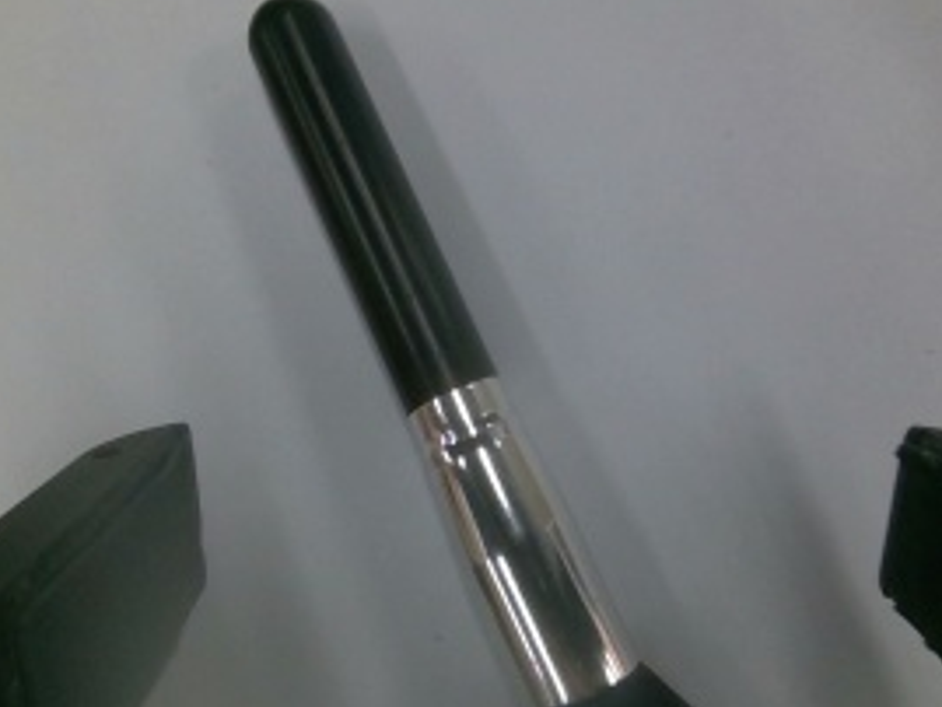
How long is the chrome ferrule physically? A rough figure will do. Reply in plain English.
around 2 inches
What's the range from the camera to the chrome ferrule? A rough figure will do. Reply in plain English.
Close to 5 inches.
